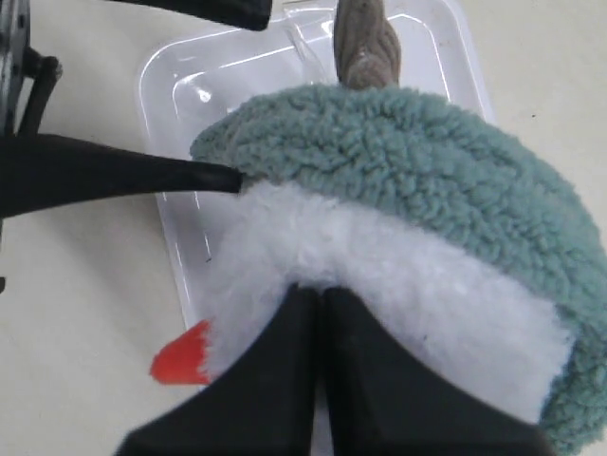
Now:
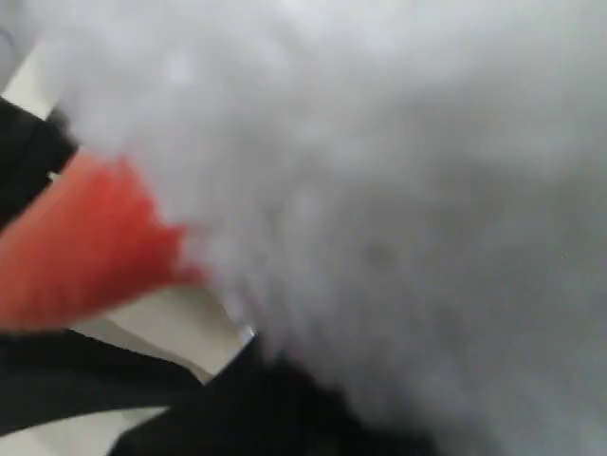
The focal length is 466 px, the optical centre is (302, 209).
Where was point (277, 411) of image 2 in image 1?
on the gripper
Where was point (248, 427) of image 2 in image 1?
on the gripper
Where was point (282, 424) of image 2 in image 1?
on the gripper
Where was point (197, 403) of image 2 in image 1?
on the gripper
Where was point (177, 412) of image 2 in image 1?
on the gripper
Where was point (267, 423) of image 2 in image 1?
on the gripper
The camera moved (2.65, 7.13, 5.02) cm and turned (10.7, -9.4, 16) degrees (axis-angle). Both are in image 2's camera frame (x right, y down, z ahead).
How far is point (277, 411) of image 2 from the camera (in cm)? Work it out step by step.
Same point in image 1: it moves with the camera, so can't triangulate
Estimated depth ≈ 6.2 cm
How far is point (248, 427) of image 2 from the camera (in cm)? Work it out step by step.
Same point in image 1: it moves with the camera, so can't triangulate
Estimated depth ≈ 5.7 cm
